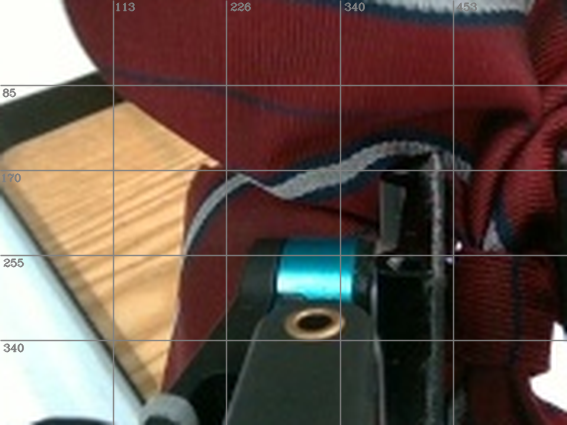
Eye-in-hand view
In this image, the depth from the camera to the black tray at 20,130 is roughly 30.8 centimeters.
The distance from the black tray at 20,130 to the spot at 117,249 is 7.1 centimeters.
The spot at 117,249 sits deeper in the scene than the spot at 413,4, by 19.2 centimeters.
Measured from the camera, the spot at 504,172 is 9.8 centimeters away.
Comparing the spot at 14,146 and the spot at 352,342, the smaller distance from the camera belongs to the spot at 352,342.
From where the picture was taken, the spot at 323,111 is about 9.5 centimeters away.
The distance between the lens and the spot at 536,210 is 9.5 centimeters.
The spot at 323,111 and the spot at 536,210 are 3.3 centimeters apart.
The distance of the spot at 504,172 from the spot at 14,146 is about 25.3 centimeters.
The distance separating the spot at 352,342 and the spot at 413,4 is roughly 4.5 centimeters.
